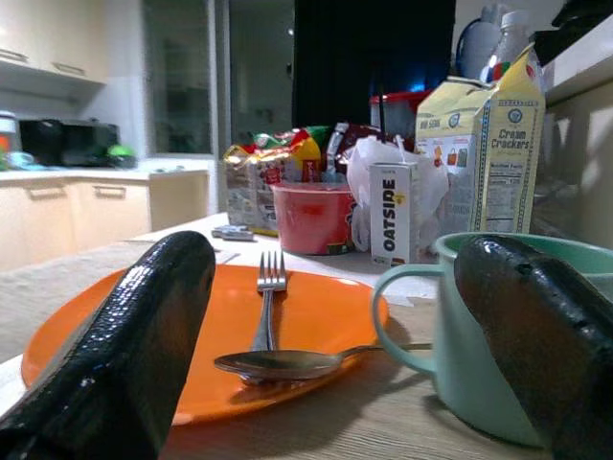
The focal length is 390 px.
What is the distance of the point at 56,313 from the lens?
10.45 inches

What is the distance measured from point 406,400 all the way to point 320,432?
0.05 meters

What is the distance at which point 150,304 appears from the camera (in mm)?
66

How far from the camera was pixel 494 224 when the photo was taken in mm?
412

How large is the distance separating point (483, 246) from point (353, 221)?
0.37 m

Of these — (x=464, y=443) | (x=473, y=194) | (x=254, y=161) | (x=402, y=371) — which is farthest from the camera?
(x=254, y=161)

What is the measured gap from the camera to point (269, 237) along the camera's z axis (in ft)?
1.91

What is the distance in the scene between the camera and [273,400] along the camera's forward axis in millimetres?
177

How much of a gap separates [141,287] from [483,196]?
399mm

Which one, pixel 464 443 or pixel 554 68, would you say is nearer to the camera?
pixel 464 443

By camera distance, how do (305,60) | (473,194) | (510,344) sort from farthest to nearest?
(305,60) > (473,194) > (510,344)

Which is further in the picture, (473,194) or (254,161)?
(254,161)

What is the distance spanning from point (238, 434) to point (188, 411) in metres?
0.02

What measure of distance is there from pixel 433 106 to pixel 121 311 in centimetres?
49.6

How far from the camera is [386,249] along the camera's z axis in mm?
428

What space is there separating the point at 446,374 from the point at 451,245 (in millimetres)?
67

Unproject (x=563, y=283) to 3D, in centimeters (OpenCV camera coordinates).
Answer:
(4.7, 1.0, 7.0)

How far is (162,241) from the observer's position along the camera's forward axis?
3.42 inches

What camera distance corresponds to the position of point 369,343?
9.11 inches

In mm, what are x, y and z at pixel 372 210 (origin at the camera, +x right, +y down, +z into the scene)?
(74, -17, 426)

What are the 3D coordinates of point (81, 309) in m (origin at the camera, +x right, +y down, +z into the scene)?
(-0.161, 0.060, 0.280)

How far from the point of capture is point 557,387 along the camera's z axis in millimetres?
67
